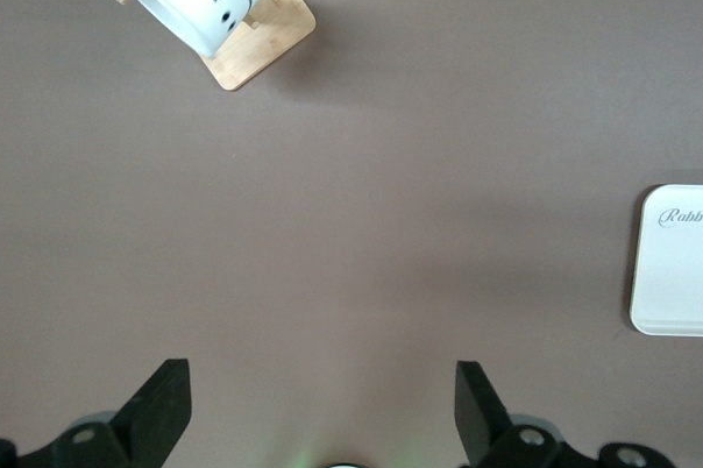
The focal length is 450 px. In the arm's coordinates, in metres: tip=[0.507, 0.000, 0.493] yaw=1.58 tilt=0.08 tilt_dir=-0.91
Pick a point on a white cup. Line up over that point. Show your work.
White cup: pixel (204, 2)
Spot straight below the gripper: (366, 210)
Error right in the image ≈ -0.110 m
Error up in the image ≈ 0.200 m
Image right, in the arm's axes = (cos(yaw), sin(yaw)) = (cos(1.58), sin(1.58)) = (-0.009, 1.000)
Image up, in the arm's axes = (-sin(yaw), cos(yaw)) = (-1.000, -0.009)
Move = error right * image right + error up * image up = -0.110 * (-0.009, 1.000) + 0.200 * (-1.000, -0.009) = (-0.199, -0.112) m
New position = tip + move = (0.507, 0.000) + (-0.199, -0.112) = (0.308, -0.112) m
Distance to move = sqrt((-0.199)^2 + (-0.112)^2) = 0.228 m
Lined up to begin with (within 0.02 m)? 0.228 >= 0.02, so no
